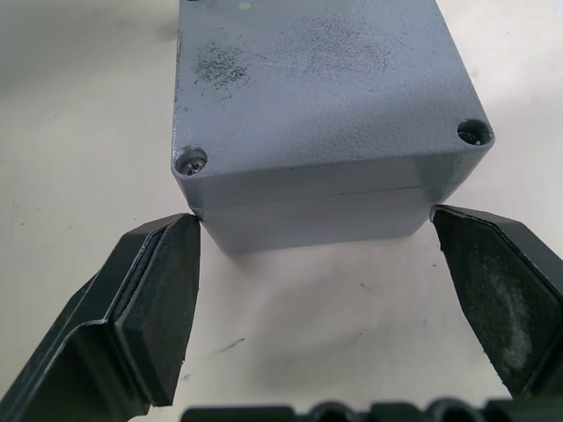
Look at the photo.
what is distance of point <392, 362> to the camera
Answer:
106 mm
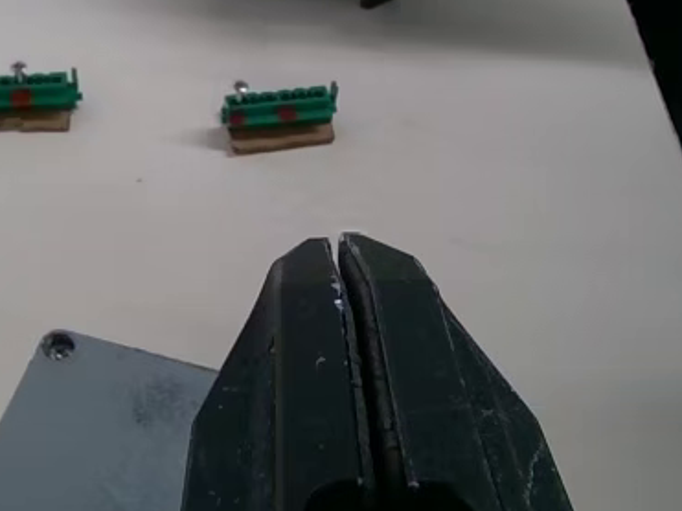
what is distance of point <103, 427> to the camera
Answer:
153 mm
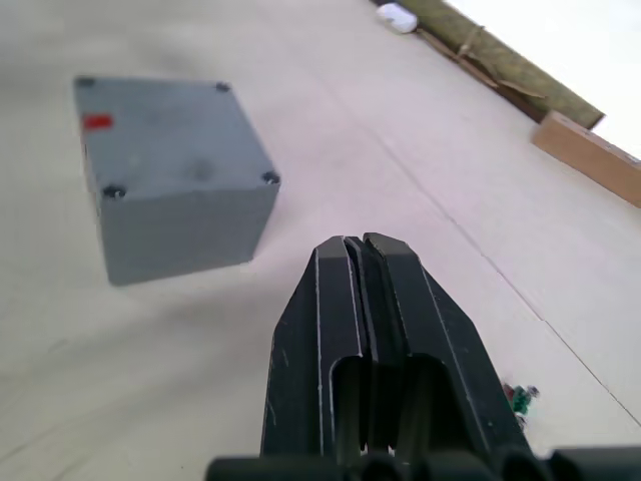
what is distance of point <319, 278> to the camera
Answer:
72 mm
